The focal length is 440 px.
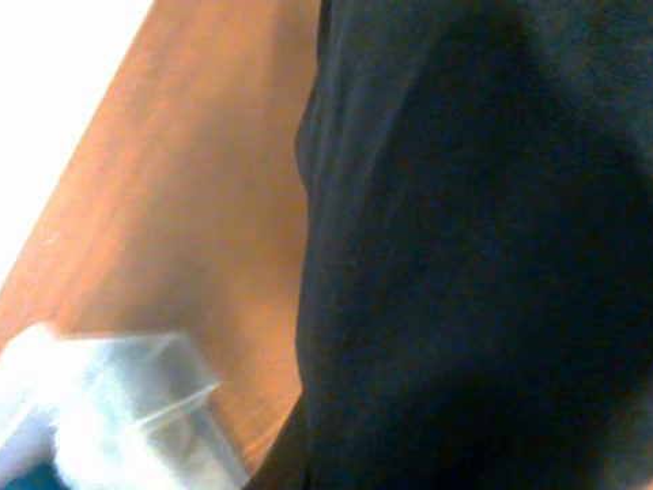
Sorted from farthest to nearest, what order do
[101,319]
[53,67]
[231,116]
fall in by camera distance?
[101,319], [53,67], [231,116]

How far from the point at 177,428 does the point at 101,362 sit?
81 millimetres

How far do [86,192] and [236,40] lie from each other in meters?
0.256

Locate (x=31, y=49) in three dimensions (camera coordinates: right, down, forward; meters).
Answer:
(-0.278, -0.184, 0.420)

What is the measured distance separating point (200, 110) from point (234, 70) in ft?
0.171

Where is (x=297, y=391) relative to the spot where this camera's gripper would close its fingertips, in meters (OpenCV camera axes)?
(-0.026, 0.085, 0.267)

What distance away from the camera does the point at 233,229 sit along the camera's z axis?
0.401m

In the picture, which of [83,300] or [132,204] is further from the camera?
[83,300]

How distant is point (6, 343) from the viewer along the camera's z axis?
23.43 inches

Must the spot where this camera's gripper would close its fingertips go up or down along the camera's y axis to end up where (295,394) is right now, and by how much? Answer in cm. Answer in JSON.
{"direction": "down", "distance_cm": 8.8}

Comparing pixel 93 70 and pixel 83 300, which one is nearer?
pixel 93 70

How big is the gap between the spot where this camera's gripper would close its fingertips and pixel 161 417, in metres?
0.302

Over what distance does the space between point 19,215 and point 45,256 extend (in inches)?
2.24

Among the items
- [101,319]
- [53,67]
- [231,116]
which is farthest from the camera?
[101,319]

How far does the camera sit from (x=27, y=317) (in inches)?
22.42

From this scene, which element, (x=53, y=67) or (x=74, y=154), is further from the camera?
(x=74, y=154)

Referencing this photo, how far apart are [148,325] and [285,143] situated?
0.236m

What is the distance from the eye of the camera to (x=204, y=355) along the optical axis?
0.415 meters

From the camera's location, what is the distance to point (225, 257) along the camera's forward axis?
40.5 cm

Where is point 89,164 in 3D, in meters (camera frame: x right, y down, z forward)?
(-0.272, -0.093, 0.512)

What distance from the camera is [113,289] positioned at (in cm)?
48.4

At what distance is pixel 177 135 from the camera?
440 mm

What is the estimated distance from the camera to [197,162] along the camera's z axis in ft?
1.395

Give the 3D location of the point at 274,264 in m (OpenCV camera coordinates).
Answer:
(-0.044, 0.017, 0.377)

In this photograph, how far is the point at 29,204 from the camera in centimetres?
54.2

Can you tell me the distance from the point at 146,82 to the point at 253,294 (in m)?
0.259
